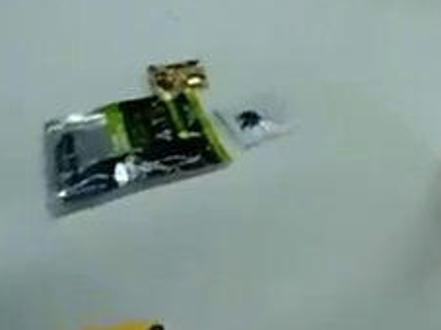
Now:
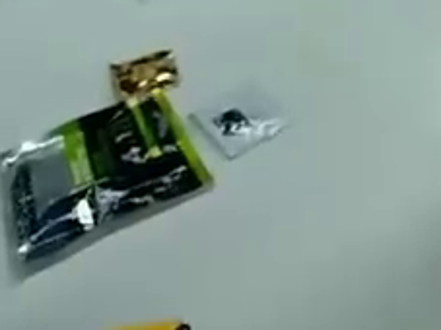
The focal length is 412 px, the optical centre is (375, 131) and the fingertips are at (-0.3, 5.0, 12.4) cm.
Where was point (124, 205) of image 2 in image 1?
[154, 171]
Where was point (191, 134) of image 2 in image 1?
[214, 125]
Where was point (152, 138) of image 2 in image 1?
[182, 125]
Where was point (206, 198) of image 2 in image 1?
[225, 173]
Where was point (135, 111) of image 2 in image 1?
[168, 103]
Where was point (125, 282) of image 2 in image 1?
[149, 228]
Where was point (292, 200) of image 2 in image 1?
[293, 183]
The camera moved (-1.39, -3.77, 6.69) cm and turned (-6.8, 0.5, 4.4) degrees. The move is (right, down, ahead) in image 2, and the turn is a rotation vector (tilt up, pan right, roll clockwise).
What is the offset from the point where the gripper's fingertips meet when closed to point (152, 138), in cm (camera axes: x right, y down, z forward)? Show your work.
Match in image 1: (182, 125)
Lens distortion: large, but it has little effect on this depth
Corrected for the turn = (182, 125) rotated by (6.8, -0.5, -4.4) degrees = (175, 91)
Parallax in y = 91 − 138 = -47 px
Pixels from centre = 91 − 131 = -40 px
Depth = (focal length × move down − pixels from centre × move ahead) / parallax = (412 × (-3.77) − (-40) × 6.69) / (-47) = (-1553.24 − (-267.6)) / (-47) = -1285.64 / (-47) = 27.4 cm
Right of the camera ≈ -16.5 cm
Down from the camera ≈ 0.6 cm
Offset = (right, down, depth) − fingertips = (-16.5, 0.6, 27.4) − (-0.3, 5.0, 12.4) = (-16.2, -4.4, 15.0) cm
Between the fingers? no
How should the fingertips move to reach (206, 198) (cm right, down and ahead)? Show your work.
Match in image 1: (225, 173)
Lens distortion: large, but it has little effect on this depth
Corrected for the turn = (225, 173) rotated by (6.8, -0.5, -4.4) degrees = (224, 136)
Parallax in y = 136 − 198 = -62 px
Pixels from centre = 136 − 131 = 5 px
Depth = (focal length × move down − pixels from centre × move ahead) / parallax = (412 × (-3.77) − 5 × 6.69) / (-62) = (-1553.24 − 33.45) / (-62) = -1586.69 / (-62) = 25.6 cm
Right of the camera ≈ -11.2 cm
Down from the camera ≈ 4.5 cm
Offset = (right, down, depth) − fingertips = (-11.2, 4.5, 25.6) − (-0.3, 5.0, 12.4) = (-10.9, -0.5, 13.2) cm
Between the fingers? no
